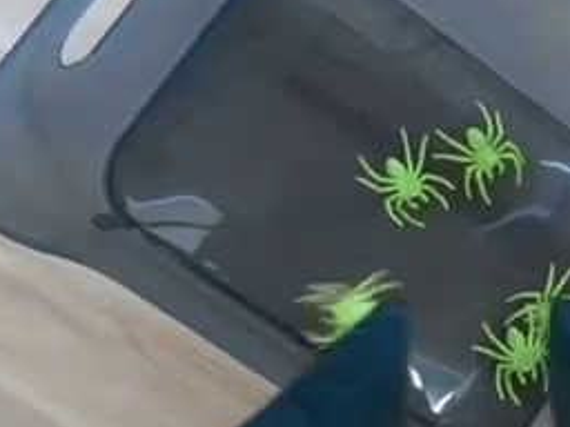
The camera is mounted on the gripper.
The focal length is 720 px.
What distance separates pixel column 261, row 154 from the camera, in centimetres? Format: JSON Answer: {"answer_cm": 25.6}
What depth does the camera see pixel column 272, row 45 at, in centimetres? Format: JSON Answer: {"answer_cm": 25.7}
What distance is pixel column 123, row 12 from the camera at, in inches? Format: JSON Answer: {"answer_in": 10.2}
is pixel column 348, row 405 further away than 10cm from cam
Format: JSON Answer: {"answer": false}
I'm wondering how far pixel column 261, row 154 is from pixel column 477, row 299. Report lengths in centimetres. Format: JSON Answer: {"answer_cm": 9.2}
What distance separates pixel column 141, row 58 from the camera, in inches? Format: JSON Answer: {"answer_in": 10.2}
